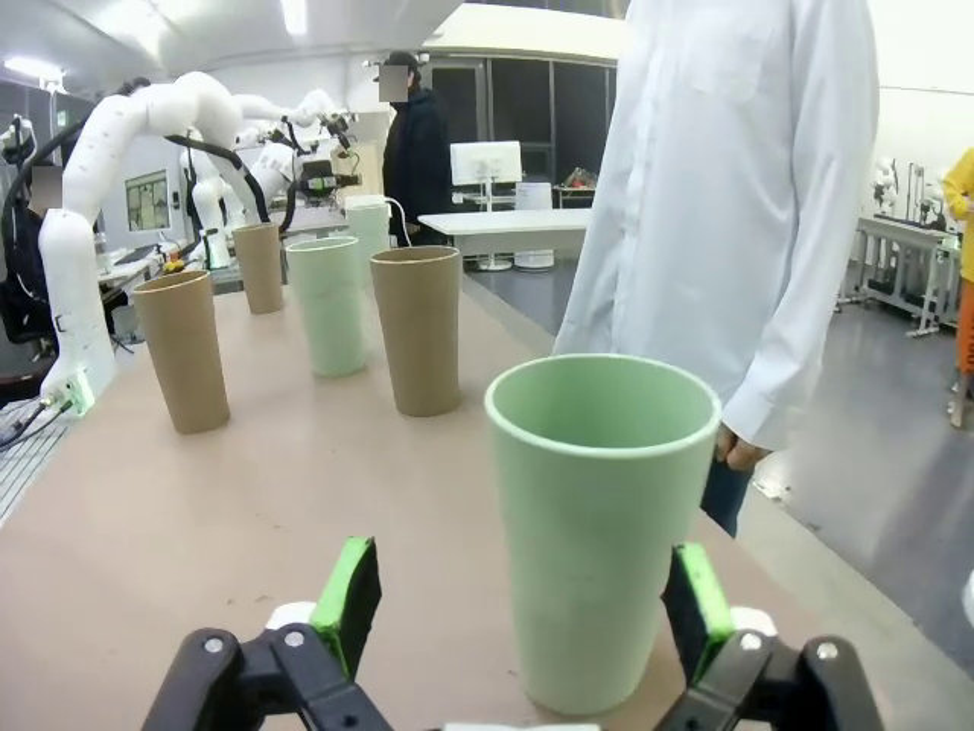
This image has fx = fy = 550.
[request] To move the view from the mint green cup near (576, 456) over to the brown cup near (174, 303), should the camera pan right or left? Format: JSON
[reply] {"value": "left"}
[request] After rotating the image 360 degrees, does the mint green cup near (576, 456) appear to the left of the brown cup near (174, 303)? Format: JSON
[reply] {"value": "no"}
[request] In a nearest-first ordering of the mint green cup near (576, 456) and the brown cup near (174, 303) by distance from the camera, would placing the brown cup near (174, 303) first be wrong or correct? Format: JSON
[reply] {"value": "wrong"}
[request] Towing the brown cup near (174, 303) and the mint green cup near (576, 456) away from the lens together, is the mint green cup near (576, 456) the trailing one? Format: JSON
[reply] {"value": "yes"}
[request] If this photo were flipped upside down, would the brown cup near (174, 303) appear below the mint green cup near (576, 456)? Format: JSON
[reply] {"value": "yes"}
